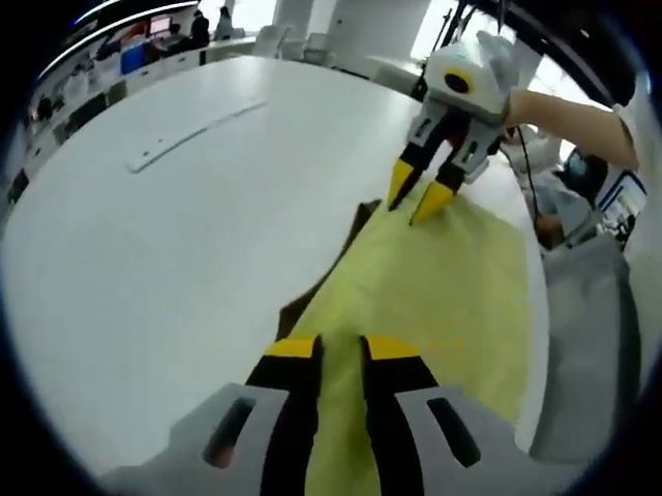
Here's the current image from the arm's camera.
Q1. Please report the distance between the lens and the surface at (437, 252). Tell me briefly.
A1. 19.0 cm or so.

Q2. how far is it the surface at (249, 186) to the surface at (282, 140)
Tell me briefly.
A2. Around 10.0 cm.

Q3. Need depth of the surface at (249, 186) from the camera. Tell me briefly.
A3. Estimated at 19.8 cm.

